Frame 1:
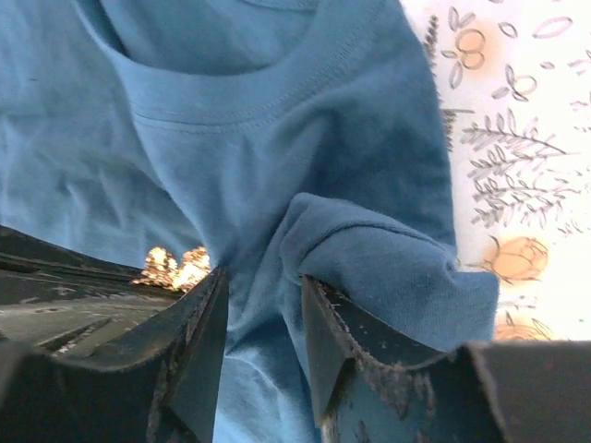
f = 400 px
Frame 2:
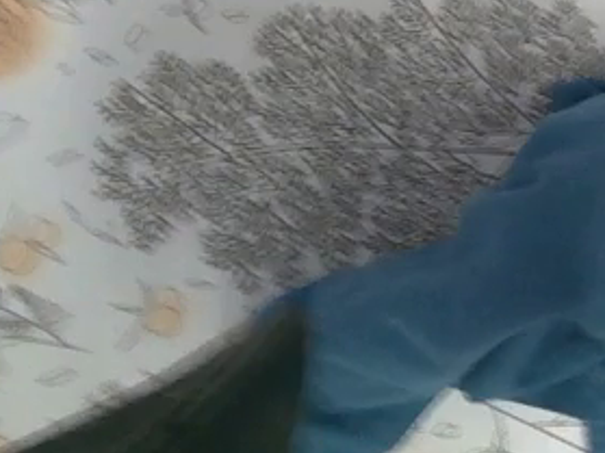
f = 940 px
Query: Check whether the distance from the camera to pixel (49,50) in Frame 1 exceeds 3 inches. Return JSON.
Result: {"result": true}
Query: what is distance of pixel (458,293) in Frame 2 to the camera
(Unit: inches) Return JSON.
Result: {"result_in": 9.0}
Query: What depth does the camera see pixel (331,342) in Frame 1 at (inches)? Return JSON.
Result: {"result_in": 3.3}
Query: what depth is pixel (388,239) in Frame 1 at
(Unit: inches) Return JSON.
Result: {"result_in": 4.9}
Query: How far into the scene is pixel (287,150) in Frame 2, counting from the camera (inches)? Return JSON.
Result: {"result_in": 11.1}
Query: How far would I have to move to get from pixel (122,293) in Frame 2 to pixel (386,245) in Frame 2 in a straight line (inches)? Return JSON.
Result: {"result_in": 3.2}
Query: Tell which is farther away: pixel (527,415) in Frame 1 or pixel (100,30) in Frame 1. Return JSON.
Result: {"result": "pixel (100,30) in Frame 1"}
